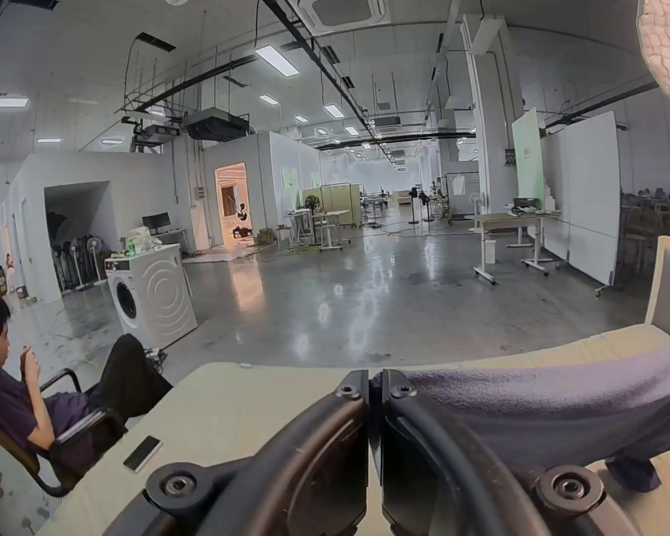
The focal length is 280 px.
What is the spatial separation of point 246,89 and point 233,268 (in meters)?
4.884

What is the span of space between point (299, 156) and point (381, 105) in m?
2.760

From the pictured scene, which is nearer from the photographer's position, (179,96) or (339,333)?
(339,333)

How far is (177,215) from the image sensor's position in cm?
665.7

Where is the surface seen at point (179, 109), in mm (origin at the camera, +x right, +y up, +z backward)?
(-4150, 3920, -5675)

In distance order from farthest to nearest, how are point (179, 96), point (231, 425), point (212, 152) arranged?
point (212, 152)
point (179, 96)
point (231, 425)

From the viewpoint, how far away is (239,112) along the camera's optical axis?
20.444 ft

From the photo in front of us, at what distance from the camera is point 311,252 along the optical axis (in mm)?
5522

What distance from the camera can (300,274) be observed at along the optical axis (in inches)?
166.41

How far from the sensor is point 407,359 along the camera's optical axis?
1.714 m

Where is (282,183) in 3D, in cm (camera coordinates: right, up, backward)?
(-139.4, 215.5, -690.5)

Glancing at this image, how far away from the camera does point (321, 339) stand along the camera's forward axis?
7.149 ft

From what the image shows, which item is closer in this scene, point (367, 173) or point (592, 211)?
point (592, 211)

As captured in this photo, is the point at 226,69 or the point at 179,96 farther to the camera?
the point at 179,96

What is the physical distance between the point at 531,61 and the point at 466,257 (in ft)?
18.415

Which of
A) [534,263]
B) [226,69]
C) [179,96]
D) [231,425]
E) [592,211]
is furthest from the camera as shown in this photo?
[179,96]

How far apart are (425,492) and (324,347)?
6.778ft

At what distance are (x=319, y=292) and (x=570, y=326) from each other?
263.5 cm

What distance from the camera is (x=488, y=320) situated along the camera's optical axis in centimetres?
198.4

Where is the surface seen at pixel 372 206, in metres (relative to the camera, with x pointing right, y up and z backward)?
(0.908, 1.518, -6.668)

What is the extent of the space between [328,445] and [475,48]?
17.297 ft

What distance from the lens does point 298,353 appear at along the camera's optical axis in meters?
2.014

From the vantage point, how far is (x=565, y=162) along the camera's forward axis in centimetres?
242.4
